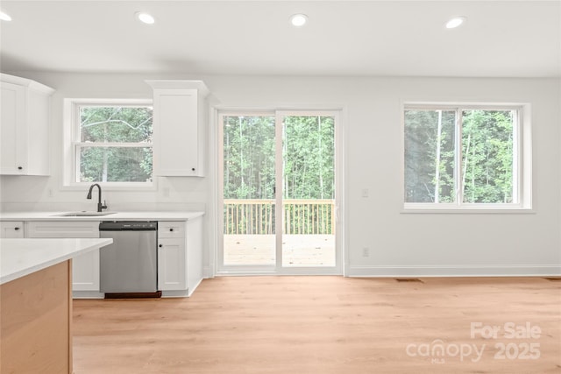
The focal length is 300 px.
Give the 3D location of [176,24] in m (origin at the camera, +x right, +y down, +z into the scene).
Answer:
(-0.96, -1.51, 2.74)

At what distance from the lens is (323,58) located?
131 inches

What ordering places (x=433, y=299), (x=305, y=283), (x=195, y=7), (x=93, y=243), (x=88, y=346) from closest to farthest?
(x=93, y=243), (x=88, y=346), (x=195, y=7), (x=433, y=299), (x=305, y=283)

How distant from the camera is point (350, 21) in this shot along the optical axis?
2.70 meters

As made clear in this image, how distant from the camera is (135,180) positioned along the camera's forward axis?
12.6 feet

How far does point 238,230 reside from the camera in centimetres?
412

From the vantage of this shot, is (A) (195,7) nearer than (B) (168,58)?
Yes

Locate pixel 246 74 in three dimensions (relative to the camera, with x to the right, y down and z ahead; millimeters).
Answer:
(-429, -1436, 3762)

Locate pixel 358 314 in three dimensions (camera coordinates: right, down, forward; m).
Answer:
(0.69, 1.14, 2.65)

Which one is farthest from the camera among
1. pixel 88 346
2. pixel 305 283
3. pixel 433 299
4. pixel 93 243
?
pixel 305 283

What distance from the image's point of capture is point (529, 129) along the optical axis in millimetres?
3891

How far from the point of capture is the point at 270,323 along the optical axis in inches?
97.3

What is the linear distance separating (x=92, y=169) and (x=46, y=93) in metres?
1.03

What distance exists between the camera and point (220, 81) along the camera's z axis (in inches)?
149

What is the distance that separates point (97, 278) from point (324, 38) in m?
3.36

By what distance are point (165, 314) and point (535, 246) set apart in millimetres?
4521

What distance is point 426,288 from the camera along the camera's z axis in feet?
10.9

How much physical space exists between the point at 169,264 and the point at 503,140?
14.9ft

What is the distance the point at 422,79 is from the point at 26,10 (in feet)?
13.9

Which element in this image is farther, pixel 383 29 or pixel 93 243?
pixel 383 29

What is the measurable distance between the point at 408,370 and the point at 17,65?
16.3ft

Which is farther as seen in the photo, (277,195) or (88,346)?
(277,195)

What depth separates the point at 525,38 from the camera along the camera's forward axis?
2955 millimetres
